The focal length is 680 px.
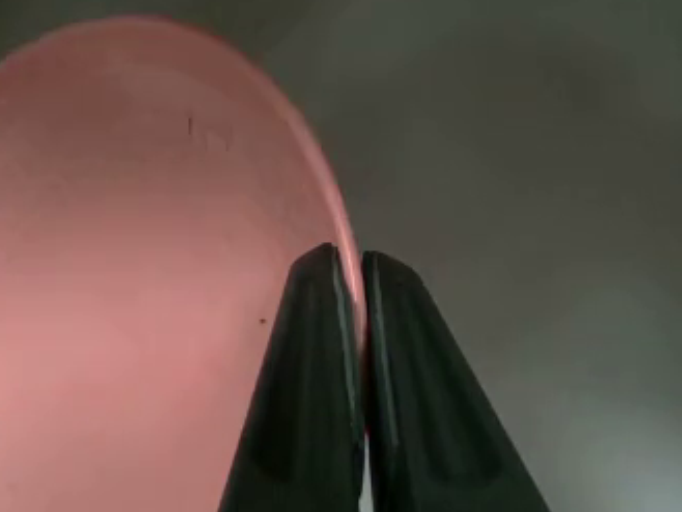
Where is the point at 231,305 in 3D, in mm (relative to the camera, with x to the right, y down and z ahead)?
(-25, 11, 149)

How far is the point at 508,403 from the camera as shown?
0.29m

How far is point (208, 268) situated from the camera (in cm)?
15.3

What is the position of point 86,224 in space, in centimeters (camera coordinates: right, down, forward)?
(-6.6, -0.8, 17.0)

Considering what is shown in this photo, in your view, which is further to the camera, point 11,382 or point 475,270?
point 475,270

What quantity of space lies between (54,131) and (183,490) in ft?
0.31

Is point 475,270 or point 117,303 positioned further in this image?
point 475,270

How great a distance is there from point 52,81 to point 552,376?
9.15 inches

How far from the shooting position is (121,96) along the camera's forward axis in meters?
0.16

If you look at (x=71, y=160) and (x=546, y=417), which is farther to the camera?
(x=546, y=417)

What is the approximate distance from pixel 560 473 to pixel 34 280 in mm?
210

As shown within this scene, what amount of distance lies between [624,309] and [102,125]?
24.8 cm

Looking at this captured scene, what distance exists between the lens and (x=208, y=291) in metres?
0.15

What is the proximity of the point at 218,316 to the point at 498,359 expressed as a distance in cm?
18.5

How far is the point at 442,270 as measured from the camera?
0.33 m

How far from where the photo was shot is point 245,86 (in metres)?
0.14

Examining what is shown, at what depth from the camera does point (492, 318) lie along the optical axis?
31.7cm

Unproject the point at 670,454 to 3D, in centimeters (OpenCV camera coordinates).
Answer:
(13.2, 8.0, 27.5)

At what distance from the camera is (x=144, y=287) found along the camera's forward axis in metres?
0.16

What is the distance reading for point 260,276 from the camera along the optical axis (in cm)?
14.5
